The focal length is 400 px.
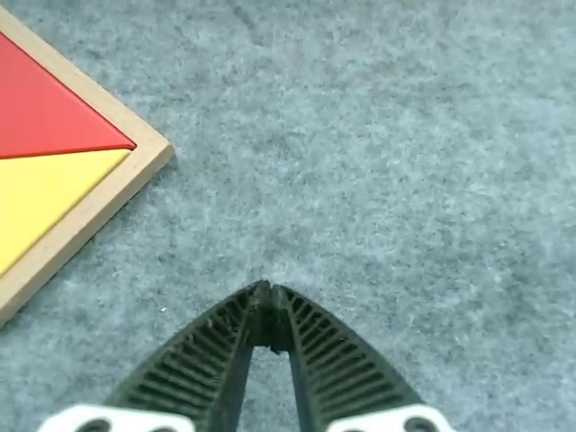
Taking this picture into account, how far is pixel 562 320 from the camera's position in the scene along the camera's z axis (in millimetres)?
143

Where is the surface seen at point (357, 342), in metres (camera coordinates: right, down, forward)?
(0.014, 0.030, 0.096)

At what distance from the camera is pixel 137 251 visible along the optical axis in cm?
15.7

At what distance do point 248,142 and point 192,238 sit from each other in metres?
0.046

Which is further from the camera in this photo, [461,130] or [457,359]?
[461,130]

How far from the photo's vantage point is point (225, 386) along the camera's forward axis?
8.4 cm

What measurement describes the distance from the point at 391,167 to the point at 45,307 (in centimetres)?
14.2

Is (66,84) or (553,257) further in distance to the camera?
(66,84)

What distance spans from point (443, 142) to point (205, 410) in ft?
0.441

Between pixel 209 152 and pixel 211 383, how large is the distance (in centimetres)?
10.7

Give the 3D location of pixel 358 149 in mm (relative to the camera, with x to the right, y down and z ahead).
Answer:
(25, -27, 166)

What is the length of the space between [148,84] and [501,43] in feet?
0.520

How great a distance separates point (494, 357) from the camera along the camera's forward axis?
141mm

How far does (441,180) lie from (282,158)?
0.209 feet

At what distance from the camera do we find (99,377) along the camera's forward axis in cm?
14.2

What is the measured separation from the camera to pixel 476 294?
146 mm

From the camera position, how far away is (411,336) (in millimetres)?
143

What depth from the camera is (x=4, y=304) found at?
0.472 ft

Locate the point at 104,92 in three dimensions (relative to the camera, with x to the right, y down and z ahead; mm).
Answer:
(-81, -52, 171)

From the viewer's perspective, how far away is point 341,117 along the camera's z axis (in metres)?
0.172

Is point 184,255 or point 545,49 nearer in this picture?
point 184,255
